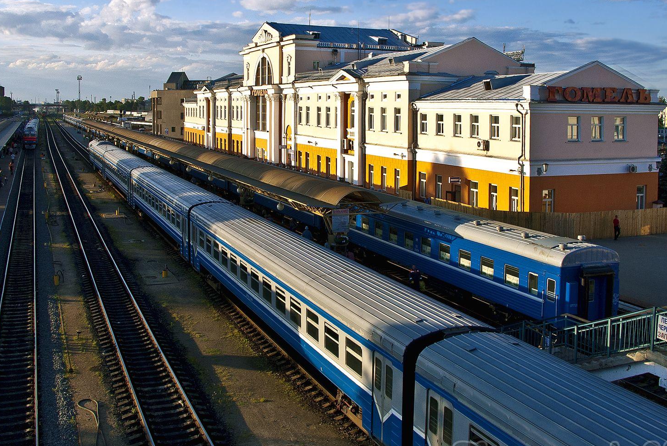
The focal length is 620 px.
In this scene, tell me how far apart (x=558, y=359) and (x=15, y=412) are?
10520mm

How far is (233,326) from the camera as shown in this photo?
58.4 feet

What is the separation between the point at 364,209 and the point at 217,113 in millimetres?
50195

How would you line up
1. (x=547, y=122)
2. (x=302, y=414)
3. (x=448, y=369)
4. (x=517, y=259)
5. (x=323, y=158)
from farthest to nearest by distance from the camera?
(x=323, y=158)
(x=547, y=122)
(x=517, y=259)
(x=302, y=414)
(x=448, y=369)

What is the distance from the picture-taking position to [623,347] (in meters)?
12.4

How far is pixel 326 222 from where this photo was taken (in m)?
22.0

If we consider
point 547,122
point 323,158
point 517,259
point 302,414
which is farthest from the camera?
point 323,158

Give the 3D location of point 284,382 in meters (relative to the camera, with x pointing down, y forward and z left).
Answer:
(3.60, 14.16, 1.12)

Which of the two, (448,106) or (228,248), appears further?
(448,106)

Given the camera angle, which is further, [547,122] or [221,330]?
[547,122]

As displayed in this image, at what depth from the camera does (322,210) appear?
22.0 metres

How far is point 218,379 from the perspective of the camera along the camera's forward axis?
47.1 feet

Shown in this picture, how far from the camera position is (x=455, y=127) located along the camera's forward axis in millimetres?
30980

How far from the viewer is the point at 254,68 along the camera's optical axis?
56609 millimetres

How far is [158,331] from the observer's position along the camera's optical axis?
56.2 ft

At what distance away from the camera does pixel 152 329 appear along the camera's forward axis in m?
17.1

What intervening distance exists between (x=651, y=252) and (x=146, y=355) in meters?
20.8

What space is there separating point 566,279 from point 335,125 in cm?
2873

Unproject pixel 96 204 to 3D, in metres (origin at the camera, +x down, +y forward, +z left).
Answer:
(-1.25, 42.06, 16.26)

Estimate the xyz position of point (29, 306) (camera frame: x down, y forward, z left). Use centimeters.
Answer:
(266, 1951, 968)

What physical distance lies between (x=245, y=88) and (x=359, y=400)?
49225 millimetres

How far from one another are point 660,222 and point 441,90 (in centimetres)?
1267
